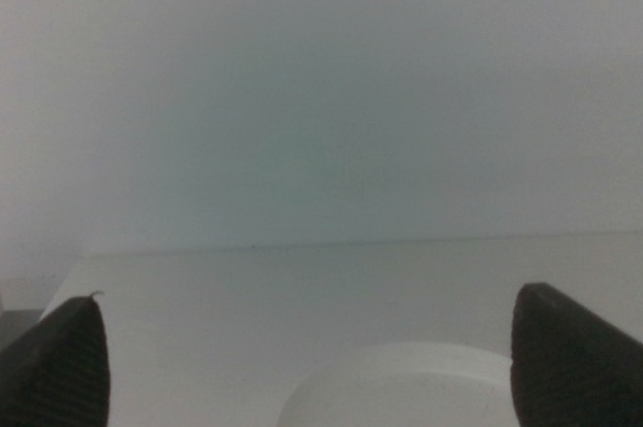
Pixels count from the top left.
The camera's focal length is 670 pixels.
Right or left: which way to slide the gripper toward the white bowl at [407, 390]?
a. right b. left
a
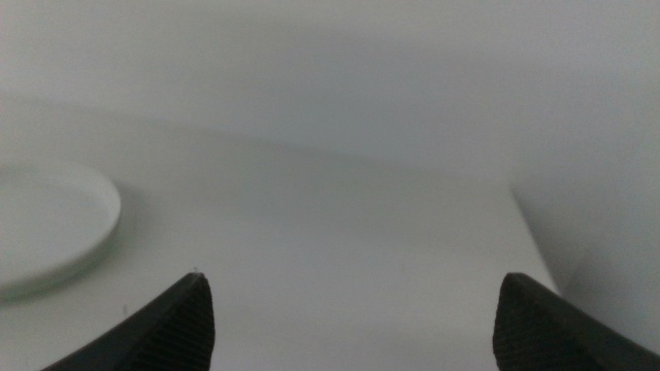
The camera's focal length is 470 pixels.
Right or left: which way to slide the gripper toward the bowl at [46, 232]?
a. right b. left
b
